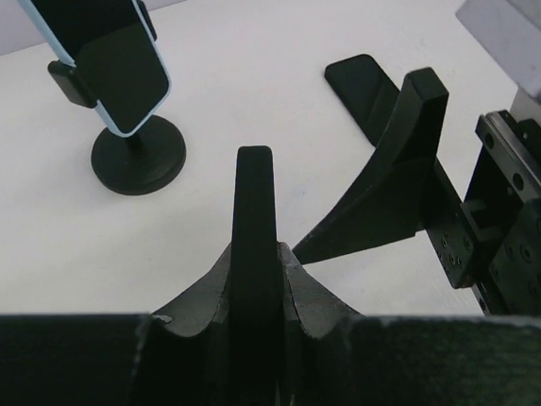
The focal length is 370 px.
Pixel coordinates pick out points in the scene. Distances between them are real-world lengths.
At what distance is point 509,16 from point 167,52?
53.2cm

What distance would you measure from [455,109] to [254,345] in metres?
0.507

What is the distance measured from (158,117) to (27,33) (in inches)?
10.02

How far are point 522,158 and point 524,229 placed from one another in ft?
0.081

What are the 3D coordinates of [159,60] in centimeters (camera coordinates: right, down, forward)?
(-9.7, -12.4, 32.1)

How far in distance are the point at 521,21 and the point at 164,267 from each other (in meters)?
0.364

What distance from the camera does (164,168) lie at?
428 mm

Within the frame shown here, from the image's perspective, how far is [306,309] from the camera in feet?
0.269

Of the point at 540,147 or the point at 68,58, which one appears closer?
the point at 540,147

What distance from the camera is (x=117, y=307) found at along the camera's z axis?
0.365 meters

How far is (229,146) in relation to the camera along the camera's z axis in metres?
0.461

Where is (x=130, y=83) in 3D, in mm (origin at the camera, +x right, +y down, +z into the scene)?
(-115, -98, 303)

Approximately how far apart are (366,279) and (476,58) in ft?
1.286

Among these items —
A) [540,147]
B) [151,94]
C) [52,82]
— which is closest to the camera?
[540,147]

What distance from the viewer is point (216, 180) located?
438mm

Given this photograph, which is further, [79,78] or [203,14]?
[203,14]

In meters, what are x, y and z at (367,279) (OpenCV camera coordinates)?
(0.101, 0.080, 0.386)

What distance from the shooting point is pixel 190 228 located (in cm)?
40.8

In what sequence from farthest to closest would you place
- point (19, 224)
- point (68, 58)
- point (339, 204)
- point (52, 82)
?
point (52, 82) → point (19, 224) → point (68, 58) → point (339, 204)

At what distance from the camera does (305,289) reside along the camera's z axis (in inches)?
3.74

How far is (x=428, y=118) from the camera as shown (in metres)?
0.147

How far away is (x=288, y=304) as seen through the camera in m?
0.086

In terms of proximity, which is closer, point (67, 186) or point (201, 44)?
point (67, 186)
